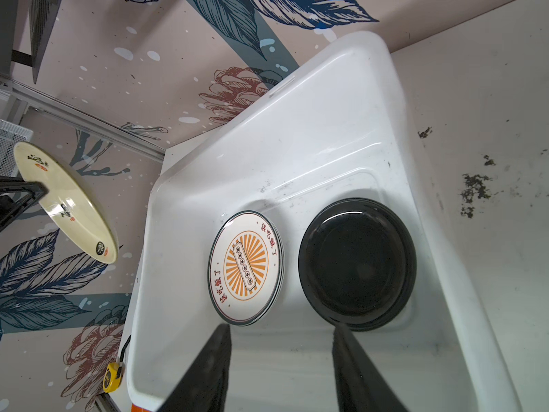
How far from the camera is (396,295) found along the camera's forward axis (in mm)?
245

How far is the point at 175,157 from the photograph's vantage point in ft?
2.48

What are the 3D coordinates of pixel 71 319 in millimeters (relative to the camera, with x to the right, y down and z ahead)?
(-571, 300, 674)

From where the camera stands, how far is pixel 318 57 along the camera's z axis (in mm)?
238

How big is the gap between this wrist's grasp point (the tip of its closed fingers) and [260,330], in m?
0.32

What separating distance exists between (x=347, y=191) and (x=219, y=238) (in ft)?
0.86

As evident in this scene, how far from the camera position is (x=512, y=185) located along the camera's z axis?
227mm

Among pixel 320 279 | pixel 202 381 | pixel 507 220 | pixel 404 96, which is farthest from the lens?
pixel 320 279

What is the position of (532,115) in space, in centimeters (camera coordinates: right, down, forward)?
(26.6, -8.7, 22.9)

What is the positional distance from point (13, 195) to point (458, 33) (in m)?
0.61

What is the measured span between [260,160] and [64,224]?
11.05 inches

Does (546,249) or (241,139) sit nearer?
(546,249)

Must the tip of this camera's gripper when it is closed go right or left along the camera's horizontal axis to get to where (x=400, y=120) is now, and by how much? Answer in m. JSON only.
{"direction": "right", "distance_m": 0.093}

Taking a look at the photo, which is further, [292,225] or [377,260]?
[292,225]

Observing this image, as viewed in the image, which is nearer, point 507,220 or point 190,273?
point 507,220

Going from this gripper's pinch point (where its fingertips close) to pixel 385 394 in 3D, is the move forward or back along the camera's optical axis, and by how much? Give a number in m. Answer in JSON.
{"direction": "back", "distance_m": 0.034}

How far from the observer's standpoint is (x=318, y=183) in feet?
1.23

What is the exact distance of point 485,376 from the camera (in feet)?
0.37

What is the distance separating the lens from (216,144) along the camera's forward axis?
0.33 metres

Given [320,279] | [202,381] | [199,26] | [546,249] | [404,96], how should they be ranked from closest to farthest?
[202,381] → [404,96] → [546,249] → [320,279] → [199,26]

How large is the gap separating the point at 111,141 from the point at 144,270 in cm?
56.9

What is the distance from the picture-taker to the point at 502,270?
21.8 cm

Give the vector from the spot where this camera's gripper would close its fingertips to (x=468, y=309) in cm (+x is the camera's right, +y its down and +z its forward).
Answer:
(10.3, 0.3, 2.7)

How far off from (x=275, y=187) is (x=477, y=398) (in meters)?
0.35

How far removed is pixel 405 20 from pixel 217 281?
49.7cm

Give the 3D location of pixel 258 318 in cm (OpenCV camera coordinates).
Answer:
(-2.4, 16.0, 35.6)

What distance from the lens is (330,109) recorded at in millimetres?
278
